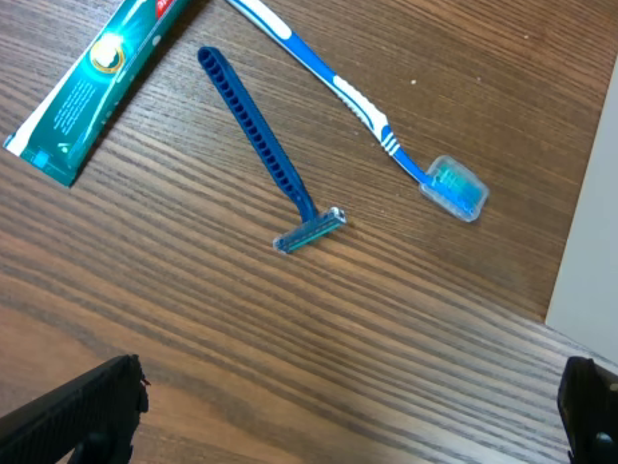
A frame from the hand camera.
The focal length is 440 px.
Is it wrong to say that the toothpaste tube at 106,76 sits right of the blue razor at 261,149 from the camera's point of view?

yes

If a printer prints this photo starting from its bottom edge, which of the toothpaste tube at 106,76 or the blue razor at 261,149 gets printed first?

the blue razor

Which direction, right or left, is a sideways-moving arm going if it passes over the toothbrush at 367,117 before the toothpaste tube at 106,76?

left

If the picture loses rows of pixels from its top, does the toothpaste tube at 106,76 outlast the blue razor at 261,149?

no

